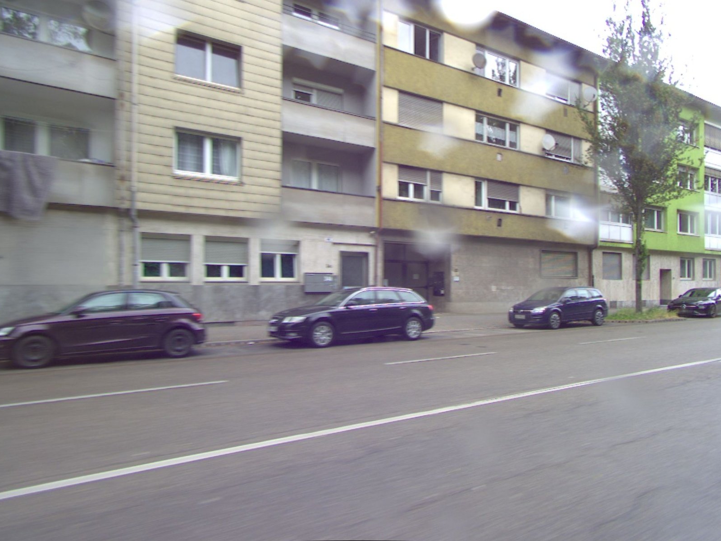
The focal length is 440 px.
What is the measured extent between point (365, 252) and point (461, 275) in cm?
510

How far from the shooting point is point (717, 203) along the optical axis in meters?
31.9

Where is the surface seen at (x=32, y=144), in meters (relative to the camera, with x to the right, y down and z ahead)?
(-9.49, -3.51, 12.85)

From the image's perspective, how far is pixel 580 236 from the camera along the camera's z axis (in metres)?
23.8

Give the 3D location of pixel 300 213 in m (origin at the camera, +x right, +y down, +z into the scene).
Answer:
(-2.11, -1.93, 15.67)

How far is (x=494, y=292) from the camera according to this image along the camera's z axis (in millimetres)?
20936

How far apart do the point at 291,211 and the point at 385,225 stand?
13.7 ft

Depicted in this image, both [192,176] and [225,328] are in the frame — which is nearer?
[225,328]

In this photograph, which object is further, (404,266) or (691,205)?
(691,205)

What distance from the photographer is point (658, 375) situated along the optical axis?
21.6 feet

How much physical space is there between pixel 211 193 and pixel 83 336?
6567 millimetres

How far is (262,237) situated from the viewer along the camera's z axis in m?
15.4

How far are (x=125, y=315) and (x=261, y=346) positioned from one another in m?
2.74

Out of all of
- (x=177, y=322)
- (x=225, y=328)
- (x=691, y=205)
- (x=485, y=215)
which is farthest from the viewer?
(x=691, y=205)

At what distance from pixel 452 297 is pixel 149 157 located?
1292cm

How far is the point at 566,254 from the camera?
23.9 meters

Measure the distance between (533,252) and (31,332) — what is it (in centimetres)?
2053

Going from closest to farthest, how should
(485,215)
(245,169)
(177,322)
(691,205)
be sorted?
(177,322)
(245,169)
(485,215)
(691,205)

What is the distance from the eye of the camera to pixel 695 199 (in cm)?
2989

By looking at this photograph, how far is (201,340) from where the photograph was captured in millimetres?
10777

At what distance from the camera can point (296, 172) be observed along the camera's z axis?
56.0 feet

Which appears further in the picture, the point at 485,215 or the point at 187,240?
the point at 485,215

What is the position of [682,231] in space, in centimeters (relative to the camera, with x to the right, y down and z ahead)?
(2103, -241, 2903)
